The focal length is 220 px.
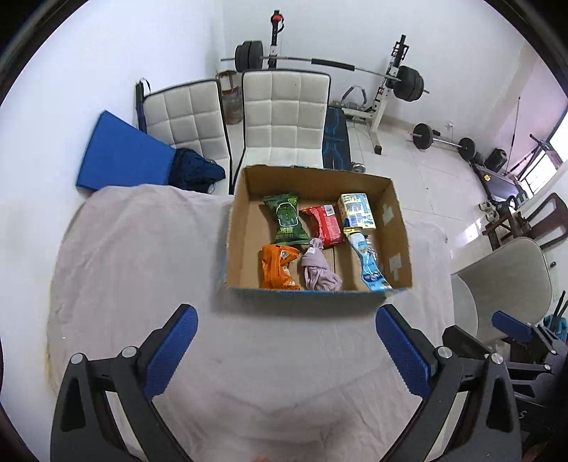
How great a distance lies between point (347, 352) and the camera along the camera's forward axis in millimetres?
386

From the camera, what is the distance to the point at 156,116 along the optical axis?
0.73 meters

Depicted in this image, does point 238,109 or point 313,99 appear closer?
point 313,99

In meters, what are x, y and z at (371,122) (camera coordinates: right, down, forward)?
(0.828, -1.142, 1.771)

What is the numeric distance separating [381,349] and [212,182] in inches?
35.11

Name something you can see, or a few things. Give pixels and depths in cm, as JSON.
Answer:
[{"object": "blue mat", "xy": [120, 156], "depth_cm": 58.1}, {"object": "orange pack", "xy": [277, 267], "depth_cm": 40.4}, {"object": "yellow-blue carton", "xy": [356, 211], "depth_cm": 45.8}, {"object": "open cardboard box", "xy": [234, 245], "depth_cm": 38.6}, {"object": "white cloth", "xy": [135, 256], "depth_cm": 43.8}, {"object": "red pack", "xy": [325, 224], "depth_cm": 46.6}]

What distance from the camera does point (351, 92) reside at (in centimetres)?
162.4

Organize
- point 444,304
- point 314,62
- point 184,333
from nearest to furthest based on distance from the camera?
point 184,333
point 444,304
point 314,62

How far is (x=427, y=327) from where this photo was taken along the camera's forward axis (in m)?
0.41

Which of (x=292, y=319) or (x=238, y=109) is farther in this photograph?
(x=238, y=109)

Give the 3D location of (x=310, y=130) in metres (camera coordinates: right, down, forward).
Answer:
(0.119, -0.532, 0.962)

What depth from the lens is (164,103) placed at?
701mm

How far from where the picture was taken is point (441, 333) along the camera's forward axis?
15.68 inches

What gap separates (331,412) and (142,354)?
1.383ft

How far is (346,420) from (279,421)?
0.443 ft

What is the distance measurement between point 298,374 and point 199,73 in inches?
68.75

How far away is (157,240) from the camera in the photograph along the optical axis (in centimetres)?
46.2

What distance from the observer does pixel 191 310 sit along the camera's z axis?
0.335 feet
